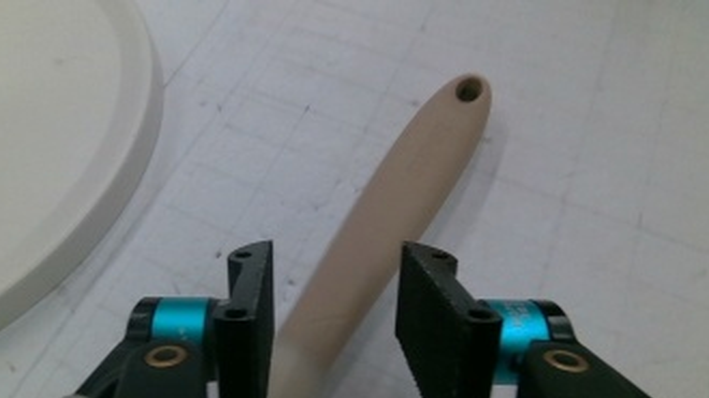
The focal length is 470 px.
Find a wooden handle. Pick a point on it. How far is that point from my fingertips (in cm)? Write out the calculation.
Where the fingertips would meet: pixel (332, 289), depth ≈ 11.4 cm
Wooden handle: pixel (420, 168), depth ≈ 14.9 cm
Ahead = object depth - fingertip depth = 14.9 - 11.4 = 3.5 cm
Right of the fingertips ≈ 3.1 cm
Down from the fingertips ≈ -3.6 cm
Total distance = sqrt(ahead^2 + right^2 + down^2) = sqrt(3.5^2 + 3.1^2 + (-3.6)^2) = 5.9 cm
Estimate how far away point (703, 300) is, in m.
0.139
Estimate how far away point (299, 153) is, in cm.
16.7
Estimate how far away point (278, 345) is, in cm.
13.1
